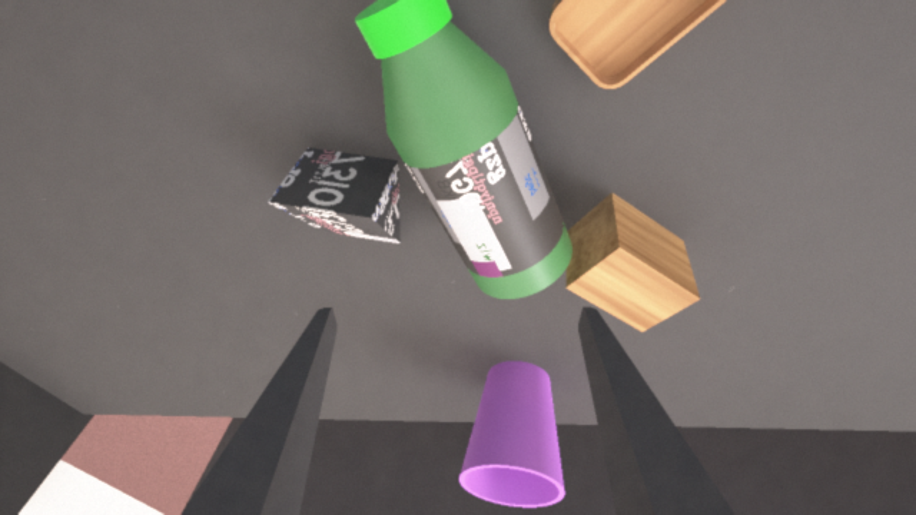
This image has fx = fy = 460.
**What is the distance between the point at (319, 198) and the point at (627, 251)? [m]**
0.134 metres.

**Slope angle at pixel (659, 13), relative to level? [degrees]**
0 degrees.

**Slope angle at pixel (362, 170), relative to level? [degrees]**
90 degrees.

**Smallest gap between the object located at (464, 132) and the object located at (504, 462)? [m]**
0.114 metres.

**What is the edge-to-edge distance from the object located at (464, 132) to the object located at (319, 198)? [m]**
0.020 metres.

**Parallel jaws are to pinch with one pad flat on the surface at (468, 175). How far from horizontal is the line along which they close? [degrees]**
79 degrees.

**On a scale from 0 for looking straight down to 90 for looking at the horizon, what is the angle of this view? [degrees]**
45 degrees.

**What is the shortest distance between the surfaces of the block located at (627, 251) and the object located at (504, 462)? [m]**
0.103 metres.

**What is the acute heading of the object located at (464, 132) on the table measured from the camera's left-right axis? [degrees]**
65 degrees.

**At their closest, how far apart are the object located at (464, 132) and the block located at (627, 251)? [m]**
0.005 metres.

